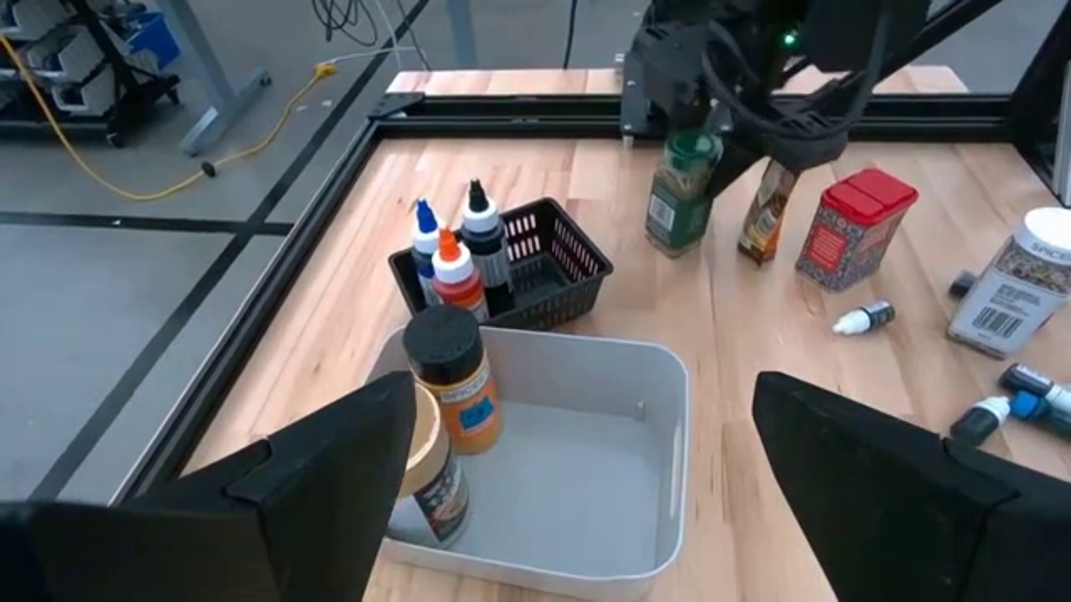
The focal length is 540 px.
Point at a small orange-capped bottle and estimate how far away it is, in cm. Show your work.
Pixel: (459, 286)
Opposite edges: (434, 282), (478, 270)
Apparent span = √((478 - 434)² + (282 - 270)²) = 46 px
True span ≈ 3.2 cm
Distance from the camera = focal length · true span / apparent span = 540 · 3.2 / 46 = 37.6 cm
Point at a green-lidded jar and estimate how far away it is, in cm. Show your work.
Pixel: (678, 209)
Opposite edges: (671, 256), (694, 129)
Apparent span = √((694 - 671)² + (256 - 129)²) = 129 px
True span ≈ 11.7 cm
Distance from the camera = focal length · true span / apparent span = 540 · 11.7 / 129 = 49.0 cm
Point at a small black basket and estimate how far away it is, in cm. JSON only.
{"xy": [559, 266], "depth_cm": 49.7}
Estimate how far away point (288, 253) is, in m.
0.522
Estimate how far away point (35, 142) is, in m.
2.463
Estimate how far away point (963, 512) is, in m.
0.061
